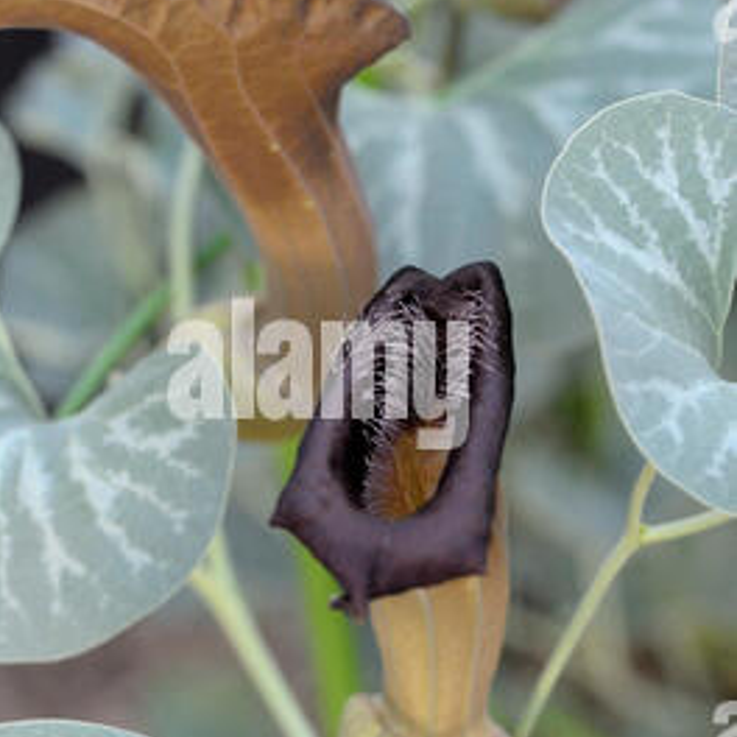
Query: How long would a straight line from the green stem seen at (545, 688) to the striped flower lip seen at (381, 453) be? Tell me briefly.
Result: ~3.5 cm
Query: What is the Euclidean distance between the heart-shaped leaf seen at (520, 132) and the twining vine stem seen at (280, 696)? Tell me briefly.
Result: About 6.4 cm.
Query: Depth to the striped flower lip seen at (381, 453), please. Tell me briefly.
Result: The camera is 19.6 cm from the striped flower lip seen at (381, 453).
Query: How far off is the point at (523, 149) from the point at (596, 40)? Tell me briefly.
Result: Estimated: 1.5 cm.
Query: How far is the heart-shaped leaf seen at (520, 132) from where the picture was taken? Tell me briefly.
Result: Its depth is about 27.6 cm.
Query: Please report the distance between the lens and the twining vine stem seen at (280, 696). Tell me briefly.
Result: It's about 25.5 cm away.
